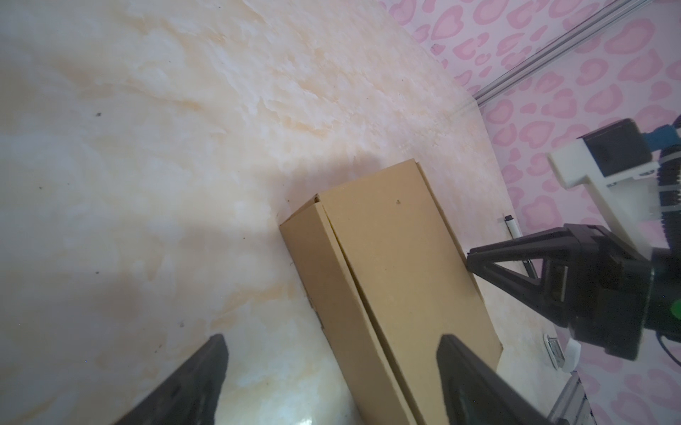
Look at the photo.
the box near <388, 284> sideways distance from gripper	right 41 mm
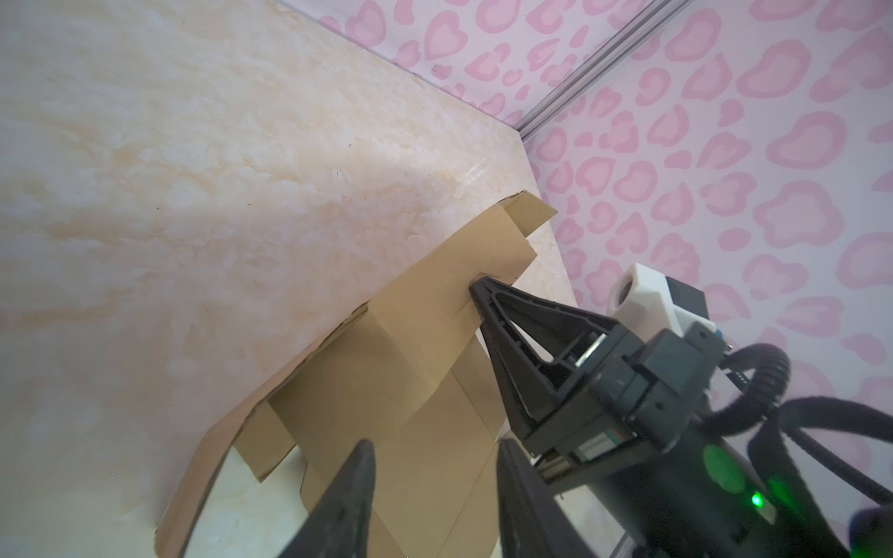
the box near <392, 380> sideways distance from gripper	left 18 mm
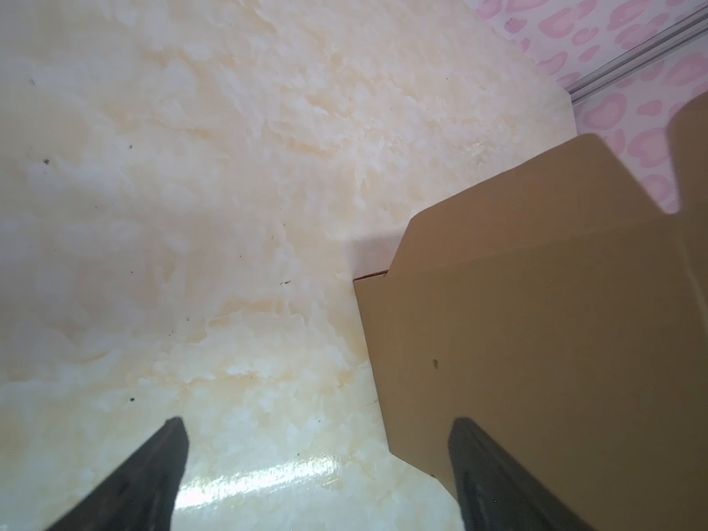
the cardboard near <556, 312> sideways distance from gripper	right 113 mm
